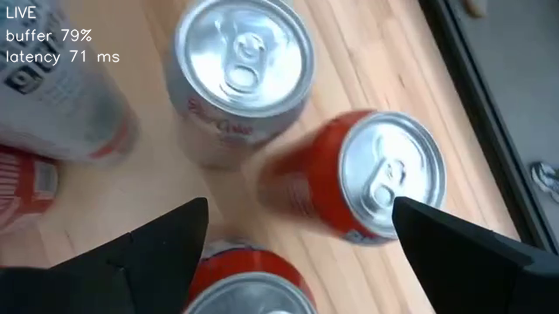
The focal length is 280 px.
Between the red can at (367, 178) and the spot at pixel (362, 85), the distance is 17.5cm.
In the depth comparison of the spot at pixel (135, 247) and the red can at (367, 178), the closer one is the spot at pixel (135, 247).
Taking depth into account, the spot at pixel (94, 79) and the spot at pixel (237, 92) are 6.0cm apart.
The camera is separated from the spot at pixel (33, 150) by 12.7cm.
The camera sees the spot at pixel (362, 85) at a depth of 27.0cm.
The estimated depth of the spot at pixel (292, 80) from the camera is 11.6cm.
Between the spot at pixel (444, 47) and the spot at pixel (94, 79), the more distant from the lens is the spot at pixel (444, 47).
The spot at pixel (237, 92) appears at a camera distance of 10.9cm.
